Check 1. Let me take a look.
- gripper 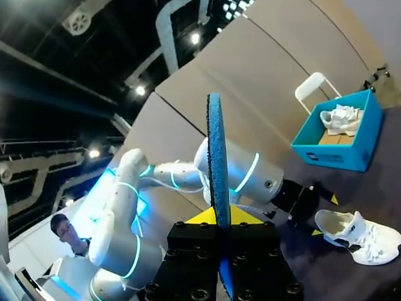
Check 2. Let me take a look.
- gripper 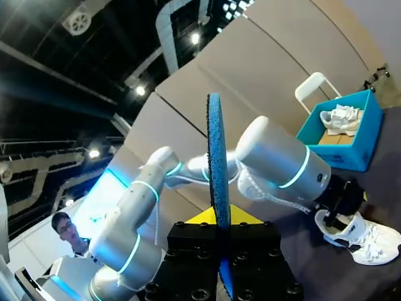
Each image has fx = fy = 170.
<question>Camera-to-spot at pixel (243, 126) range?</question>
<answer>1.82 m</answer>
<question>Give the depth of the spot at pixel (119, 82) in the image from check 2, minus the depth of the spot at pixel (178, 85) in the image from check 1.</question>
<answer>3.18 m</answer>
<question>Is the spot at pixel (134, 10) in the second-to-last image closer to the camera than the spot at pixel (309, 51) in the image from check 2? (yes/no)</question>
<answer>no</answer>
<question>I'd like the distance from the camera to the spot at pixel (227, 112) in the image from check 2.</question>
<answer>1.80 m</answer>
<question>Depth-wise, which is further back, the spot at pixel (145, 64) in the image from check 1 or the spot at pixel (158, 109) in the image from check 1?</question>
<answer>the spot at pixel (145, 64) in the image from check 1</answer>
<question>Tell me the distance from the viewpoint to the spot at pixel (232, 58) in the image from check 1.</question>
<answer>1.74 m</answer>
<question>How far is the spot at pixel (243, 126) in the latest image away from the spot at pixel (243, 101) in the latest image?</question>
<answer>0.30 m</answer>
